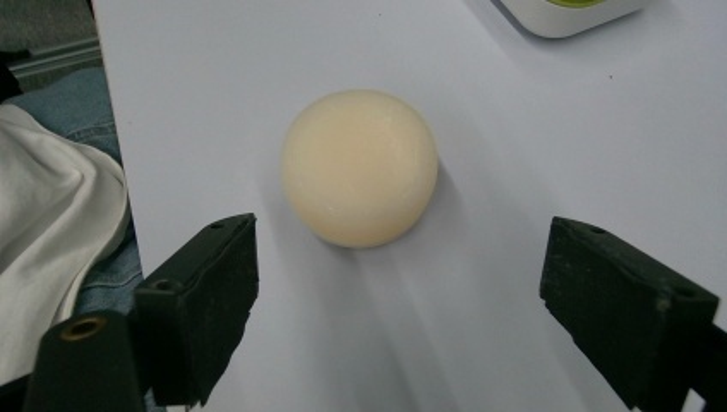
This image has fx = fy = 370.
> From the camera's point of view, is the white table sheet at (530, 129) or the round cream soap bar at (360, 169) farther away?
white table sheet
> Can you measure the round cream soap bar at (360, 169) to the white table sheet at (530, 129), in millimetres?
104
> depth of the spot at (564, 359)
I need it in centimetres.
14.8
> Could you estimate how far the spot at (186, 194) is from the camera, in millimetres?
178
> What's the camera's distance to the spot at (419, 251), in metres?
0.166
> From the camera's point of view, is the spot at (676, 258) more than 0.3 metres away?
nope
